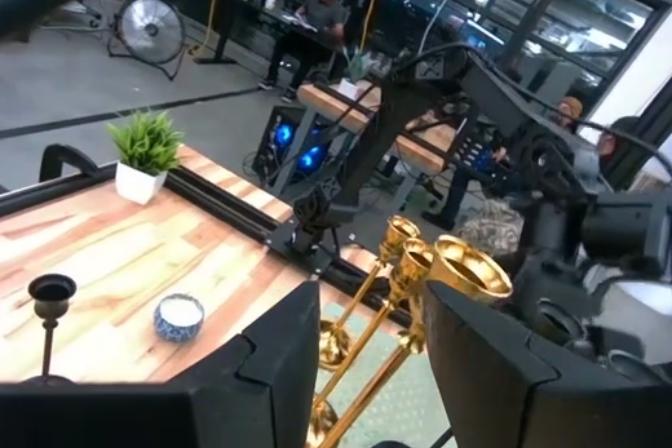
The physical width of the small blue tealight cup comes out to 0.06 meters.
